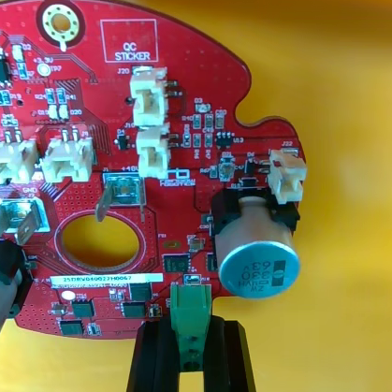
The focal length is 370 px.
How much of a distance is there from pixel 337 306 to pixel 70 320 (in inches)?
3.39

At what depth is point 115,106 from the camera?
0.257 ft

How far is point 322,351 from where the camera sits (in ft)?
0.449

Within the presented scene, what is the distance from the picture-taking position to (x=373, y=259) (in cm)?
11.7

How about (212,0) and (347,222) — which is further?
(347,222)

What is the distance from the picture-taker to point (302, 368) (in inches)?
5.56

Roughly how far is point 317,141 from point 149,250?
53mm

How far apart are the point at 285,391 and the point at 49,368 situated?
3.48 inches

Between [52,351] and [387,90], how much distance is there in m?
0.134

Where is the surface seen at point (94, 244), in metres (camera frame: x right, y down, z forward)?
(-0.028, 0.013, 0.101)

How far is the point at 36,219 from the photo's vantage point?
0.092 meters

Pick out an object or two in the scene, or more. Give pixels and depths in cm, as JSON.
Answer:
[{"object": "red circuit board", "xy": [121, 152], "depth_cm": 8.4}]

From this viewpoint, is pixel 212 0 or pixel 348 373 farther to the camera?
pixel 348 373

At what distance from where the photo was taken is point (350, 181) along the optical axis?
0.340ft

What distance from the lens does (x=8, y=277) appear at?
0.299 feet

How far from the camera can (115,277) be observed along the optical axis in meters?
0.106

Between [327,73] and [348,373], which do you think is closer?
[327,73]

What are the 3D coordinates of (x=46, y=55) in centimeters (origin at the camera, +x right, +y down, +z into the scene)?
(-3.0, -2.9, 7.2)
